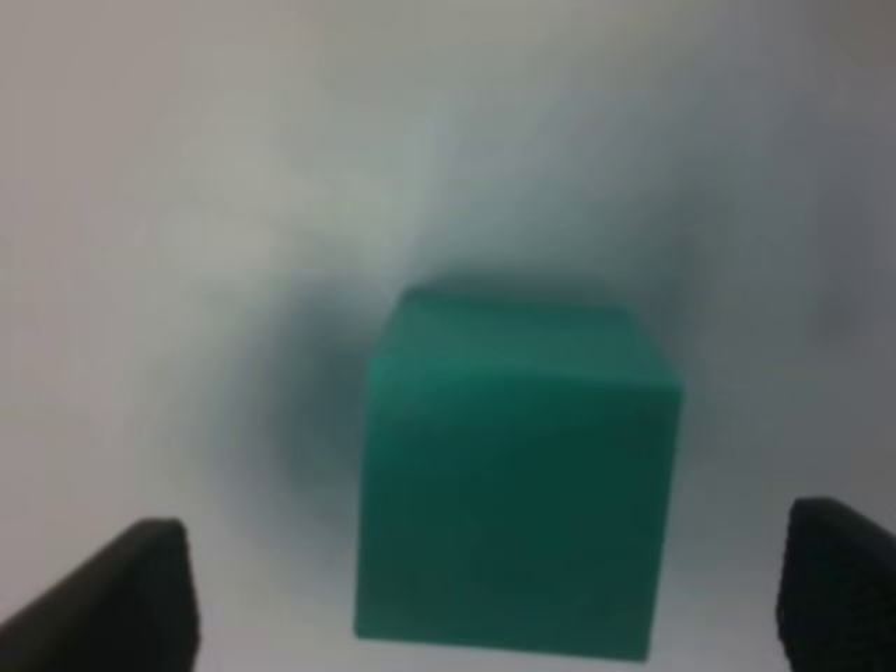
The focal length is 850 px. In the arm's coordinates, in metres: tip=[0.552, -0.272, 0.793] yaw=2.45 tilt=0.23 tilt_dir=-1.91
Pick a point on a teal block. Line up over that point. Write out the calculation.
Teal block: pixel (517, 476)
Going straight down, the gripper lands at: (468, 549)
Error right in the picture ≈ 0.006 m
Error up in the picture ≈ 0.014 m
Picture right, in the arm's axes = (cos(yaw), sin(yaw)) = (cos(2.45), sin(2.45)) = (-0.770, 0.638)
Picture up, in the arm's axes = (-sin(yaw), cos(yaw)) = (-0.638, -0.770)
Move = error right × picture right + error up × picture up = 0.006 × (-0.770, 0.638) + 0.014 × (-0.638, -0.770) = (-0.014, -0.007) m
Goal = tip + move = (0.552, -0.272) + (-0.014, -0.007) = (0.538, -0.279) m
Distance to move = √((-0.014)² + (-0.007)²) = 0.016 m
Lined up before the move (within 0.02 m)? 0.016 < 0.02, so yes
